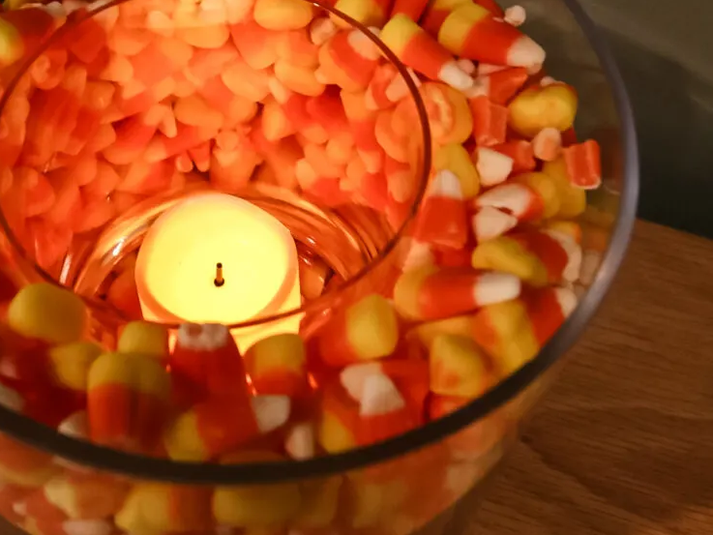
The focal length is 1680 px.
**What's the overall length of the orange candy corn at x=451, y=292? A rough figure will do.**
23 mm

**Would you mind estimating how wide the tea light candle is? A rough figure will do.**
35 mm

